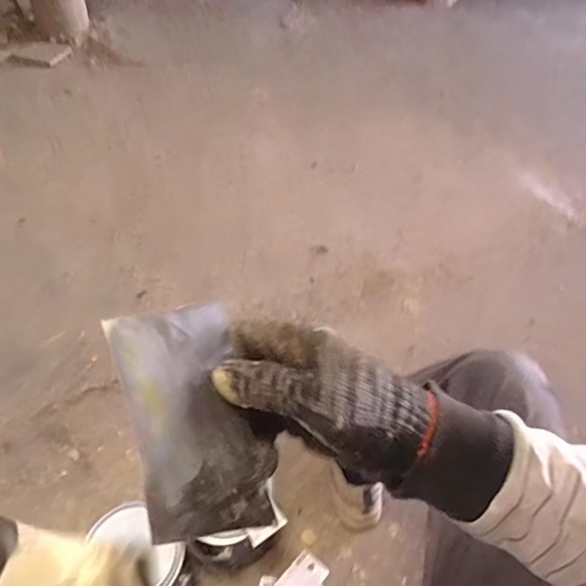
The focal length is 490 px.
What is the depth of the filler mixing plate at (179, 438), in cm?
26.6
